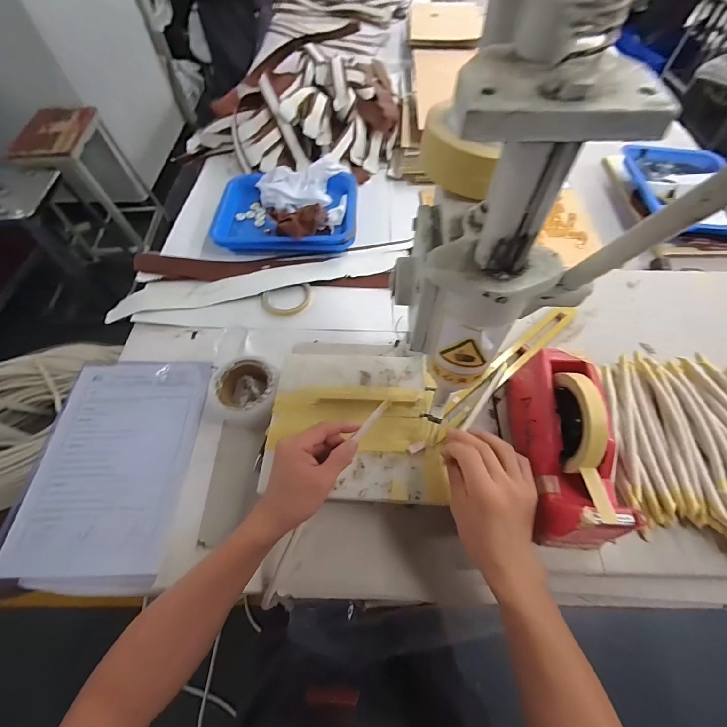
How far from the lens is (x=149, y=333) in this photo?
588 mm

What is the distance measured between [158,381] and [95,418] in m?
0.096

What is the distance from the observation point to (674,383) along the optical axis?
0.427 meters

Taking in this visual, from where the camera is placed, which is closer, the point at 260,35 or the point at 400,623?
the point at 400,623

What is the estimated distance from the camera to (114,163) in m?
1.459

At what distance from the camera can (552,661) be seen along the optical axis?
306 mm

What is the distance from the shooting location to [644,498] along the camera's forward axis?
1.241ft

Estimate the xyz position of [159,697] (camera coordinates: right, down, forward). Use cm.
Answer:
(-18.8, 30.7, 31.9)

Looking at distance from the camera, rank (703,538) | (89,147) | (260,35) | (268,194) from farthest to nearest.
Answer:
(89,147) → (260,35) → (268,194) → (703,538)

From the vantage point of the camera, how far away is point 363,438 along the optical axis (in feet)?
1.460

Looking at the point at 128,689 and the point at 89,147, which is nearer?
the point at 128,689

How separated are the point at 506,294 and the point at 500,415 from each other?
11.07 inches

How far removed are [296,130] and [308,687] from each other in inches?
40.55

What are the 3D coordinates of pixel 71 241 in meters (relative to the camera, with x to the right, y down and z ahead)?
(-1.229, -0.514, 1.460)

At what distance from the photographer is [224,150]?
0.814 metres

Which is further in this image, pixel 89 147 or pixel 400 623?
pixel 89 147

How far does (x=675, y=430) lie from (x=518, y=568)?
0.845 feet

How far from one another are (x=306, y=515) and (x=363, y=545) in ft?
0.417

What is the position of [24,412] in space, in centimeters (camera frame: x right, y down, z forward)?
(-76.5, 11.0, 78.3)

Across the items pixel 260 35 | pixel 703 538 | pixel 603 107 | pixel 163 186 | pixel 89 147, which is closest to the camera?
pixel 603 107

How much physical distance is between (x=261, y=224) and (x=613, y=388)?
671 mm

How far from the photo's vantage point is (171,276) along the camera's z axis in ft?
2.077

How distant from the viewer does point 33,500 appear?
442 millimetres
